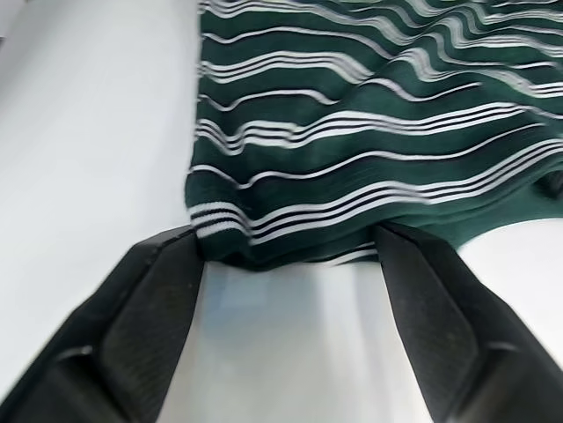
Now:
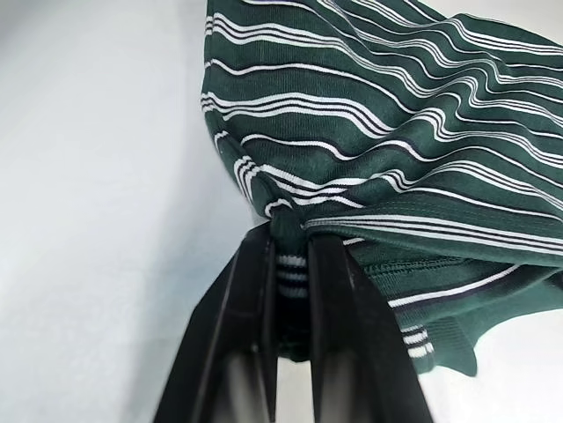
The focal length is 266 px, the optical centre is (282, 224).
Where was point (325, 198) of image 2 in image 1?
moved
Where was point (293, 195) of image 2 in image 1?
moved
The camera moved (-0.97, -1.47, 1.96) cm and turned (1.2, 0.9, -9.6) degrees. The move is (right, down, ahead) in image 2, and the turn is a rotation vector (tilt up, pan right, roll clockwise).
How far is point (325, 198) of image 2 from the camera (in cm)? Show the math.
Match in image 1: it moved, so can't triangulate
Depth ≈ 10.6 cm
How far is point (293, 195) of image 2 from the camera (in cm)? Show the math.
Match in image 1: it moved, so can't triangulate
Depth ≈ 10.5 cm
